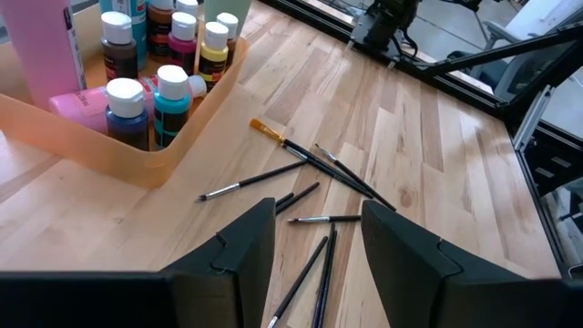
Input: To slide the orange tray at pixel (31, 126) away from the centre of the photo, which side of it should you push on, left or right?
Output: right
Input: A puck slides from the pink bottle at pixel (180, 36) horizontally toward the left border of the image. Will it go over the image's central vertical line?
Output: no
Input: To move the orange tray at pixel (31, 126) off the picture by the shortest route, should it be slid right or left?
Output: left
